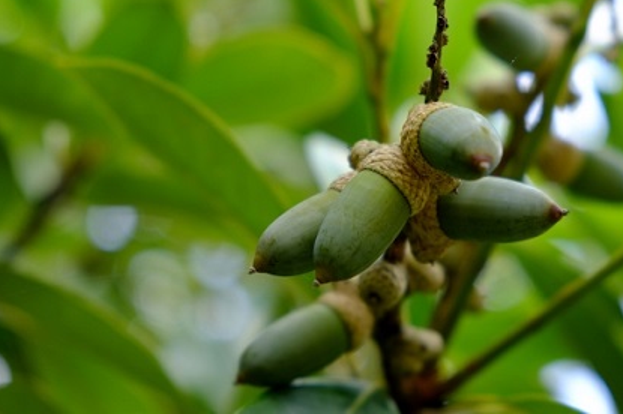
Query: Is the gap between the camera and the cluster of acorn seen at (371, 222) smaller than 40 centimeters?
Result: yes
